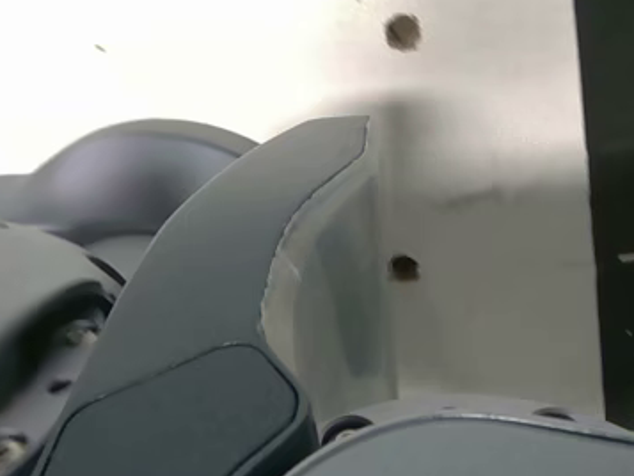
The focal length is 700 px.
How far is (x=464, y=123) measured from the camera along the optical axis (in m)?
0.17

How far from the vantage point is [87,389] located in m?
0.08

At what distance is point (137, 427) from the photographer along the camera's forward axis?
0.07m

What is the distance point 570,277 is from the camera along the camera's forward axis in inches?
7.44

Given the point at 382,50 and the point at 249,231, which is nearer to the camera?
the point at 249,231

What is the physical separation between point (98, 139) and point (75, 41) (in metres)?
0.03

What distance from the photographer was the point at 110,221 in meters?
0.18

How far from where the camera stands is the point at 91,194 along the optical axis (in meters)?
0.18

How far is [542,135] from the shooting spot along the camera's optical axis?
0.17m

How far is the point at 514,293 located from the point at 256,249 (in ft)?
0.41

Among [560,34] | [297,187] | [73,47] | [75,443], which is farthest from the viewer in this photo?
[73,47]

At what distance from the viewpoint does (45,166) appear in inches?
7.57

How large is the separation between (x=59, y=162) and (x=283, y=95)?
0.06m

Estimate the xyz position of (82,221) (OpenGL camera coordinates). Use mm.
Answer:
(-59, 5, -180)

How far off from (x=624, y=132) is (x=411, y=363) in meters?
0.09

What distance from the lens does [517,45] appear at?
0.16 metres

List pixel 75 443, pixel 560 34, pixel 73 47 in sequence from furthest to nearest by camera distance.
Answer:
pixel 73 47, pixel 560 34, pixel 75 443

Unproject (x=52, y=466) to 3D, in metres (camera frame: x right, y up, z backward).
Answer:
(-0.025, -0.022, -0.070)

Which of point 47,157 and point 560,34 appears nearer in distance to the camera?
point 560,34

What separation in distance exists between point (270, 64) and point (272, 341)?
110 mm

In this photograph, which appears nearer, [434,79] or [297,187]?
[297,187]

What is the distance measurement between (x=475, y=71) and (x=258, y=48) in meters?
0.05

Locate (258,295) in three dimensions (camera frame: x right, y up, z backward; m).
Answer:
(-0.007, -0.007, -0.082)
